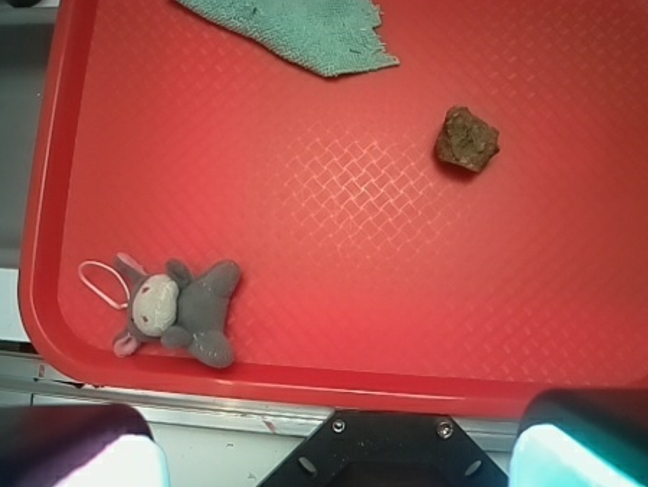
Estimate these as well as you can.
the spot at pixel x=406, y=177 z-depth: 11.6 inches
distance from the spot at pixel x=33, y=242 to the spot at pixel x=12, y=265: 1.5 inches
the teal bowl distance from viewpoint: not in view
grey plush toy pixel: x=179, y=307
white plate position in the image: no white plate in this image
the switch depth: not visible
